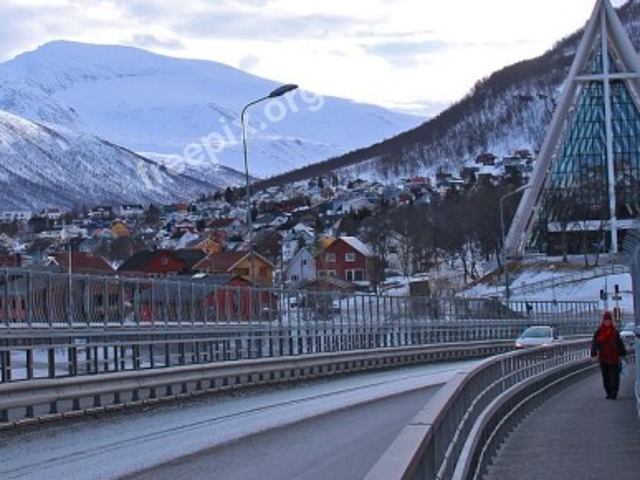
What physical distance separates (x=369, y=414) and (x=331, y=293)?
27.3 m

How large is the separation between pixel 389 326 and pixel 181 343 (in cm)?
2464

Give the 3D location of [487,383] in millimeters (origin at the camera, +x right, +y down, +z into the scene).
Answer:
(2088, 1789, 18932)

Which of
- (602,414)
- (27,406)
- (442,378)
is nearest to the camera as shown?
(27,406)

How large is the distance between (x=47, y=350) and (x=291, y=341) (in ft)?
54.8

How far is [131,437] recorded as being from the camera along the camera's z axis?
20.0m

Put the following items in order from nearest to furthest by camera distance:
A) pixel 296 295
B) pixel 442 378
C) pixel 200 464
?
pixel 200 464, pixel 442 378, pixel 296 295

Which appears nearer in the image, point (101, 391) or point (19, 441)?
point (19, 441)

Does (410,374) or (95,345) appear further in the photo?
(410,374)

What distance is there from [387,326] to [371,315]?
7.91 feet

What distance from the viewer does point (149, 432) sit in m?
20.9

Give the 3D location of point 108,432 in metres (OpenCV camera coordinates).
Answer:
(-2.94, 2.67, 20.80)

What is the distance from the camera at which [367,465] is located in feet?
52.6

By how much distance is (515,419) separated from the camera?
23.4 meters

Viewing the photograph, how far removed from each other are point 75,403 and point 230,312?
18237 mm

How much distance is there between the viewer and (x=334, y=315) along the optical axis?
51400 mm

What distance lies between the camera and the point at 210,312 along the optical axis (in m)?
39.7

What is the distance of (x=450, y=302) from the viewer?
68.5 m

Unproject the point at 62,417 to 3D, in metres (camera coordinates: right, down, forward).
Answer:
(-3.87, 2.66, 22.43)

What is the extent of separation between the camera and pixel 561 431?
22.5 meters

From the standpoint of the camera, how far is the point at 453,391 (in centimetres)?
1236

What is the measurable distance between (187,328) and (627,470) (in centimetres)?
2110

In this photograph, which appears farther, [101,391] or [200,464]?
[101,391]
